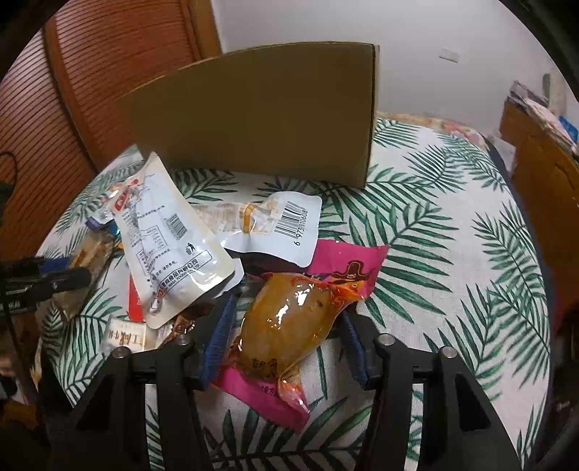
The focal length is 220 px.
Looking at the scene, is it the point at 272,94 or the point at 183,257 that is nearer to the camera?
the point at 183,257

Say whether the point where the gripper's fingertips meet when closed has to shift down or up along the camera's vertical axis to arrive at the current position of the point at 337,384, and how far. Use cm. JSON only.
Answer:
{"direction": "down", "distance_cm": 3.9}

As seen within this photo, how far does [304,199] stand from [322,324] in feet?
0.316

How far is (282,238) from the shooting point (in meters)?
0.131

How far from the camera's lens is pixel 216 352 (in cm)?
7.6

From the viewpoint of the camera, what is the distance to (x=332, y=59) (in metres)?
0.106

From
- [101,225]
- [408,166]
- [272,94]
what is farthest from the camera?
[408,166]

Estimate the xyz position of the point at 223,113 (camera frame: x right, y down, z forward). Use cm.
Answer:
(-5.3, -11.3, 17.1)

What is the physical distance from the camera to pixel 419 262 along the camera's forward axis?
0.134m

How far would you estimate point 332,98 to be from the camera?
12.9 centimetres

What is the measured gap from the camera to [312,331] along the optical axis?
91 millimetres

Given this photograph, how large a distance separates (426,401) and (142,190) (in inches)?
8.58

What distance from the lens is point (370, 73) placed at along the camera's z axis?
0.342ft

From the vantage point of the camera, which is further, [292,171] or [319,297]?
[292,171]

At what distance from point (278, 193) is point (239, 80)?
0.098 m

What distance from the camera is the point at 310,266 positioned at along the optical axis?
11.8 centimetres

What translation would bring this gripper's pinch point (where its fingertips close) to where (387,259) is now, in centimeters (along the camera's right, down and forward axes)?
(7.0, -2.4, 1.1)

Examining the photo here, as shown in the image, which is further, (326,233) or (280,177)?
(280,177)

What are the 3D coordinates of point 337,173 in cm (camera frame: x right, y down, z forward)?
(4.6, -5.7, 18.2)

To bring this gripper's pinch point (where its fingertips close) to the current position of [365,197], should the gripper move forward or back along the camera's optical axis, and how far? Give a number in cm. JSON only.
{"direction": "forward", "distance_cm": 5.1}

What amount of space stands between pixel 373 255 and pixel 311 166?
109mm

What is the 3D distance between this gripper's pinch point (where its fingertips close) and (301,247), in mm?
33

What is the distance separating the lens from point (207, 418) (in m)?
0.089

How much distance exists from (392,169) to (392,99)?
1.834 metres

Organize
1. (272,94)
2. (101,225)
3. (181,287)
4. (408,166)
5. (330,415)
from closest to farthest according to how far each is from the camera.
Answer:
1. (330,415)
2. (181,287)
3. (272,94)
4. (101,225)
5. (408,166)

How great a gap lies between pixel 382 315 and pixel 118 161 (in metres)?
0.510

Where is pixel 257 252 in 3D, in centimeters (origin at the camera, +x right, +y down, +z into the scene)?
(-1.4, 0.7, 12.4)
